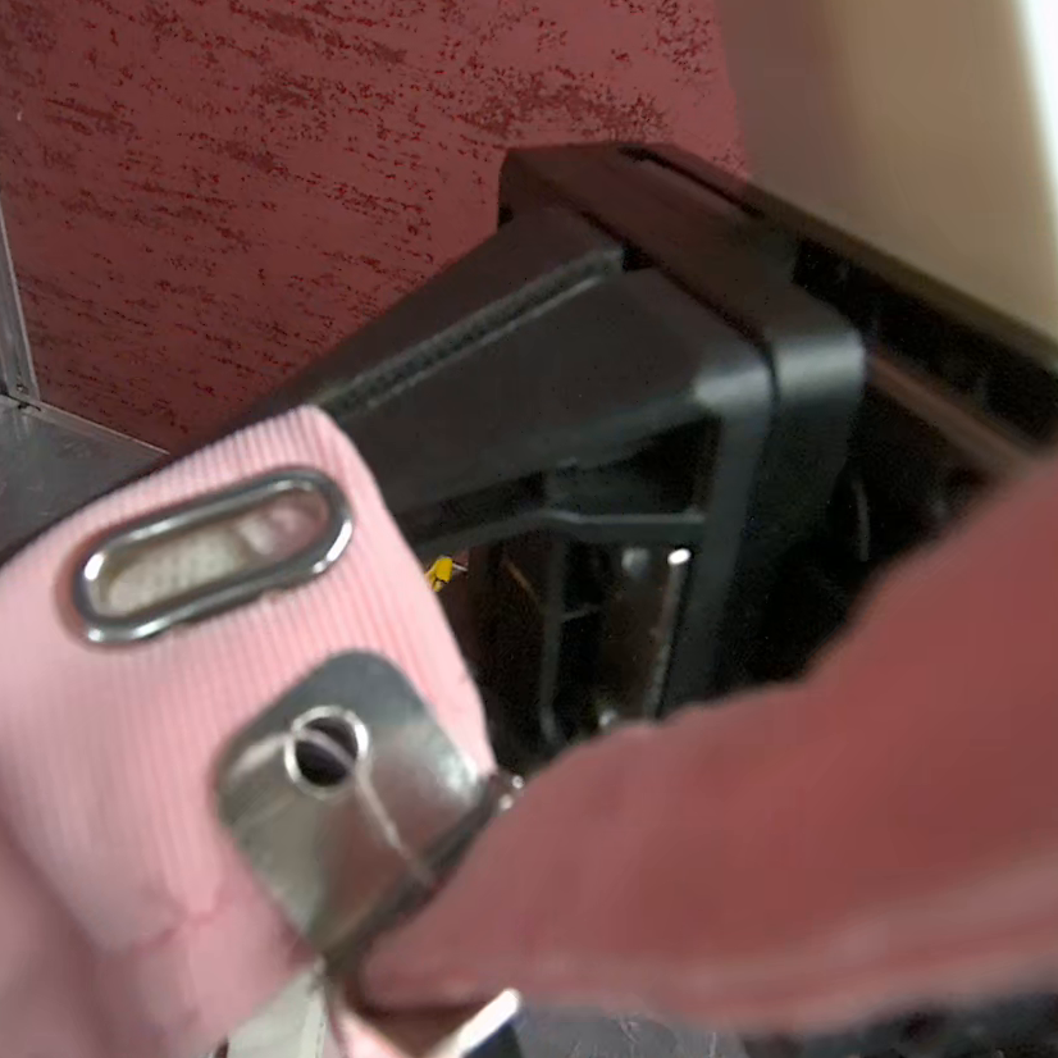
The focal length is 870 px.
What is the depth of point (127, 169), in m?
0.617
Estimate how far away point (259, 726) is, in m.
0.080
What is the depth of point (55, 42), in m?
0.583
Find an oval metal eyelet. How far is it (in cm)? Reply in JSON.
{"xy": [214, 559], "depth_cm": 8.5}
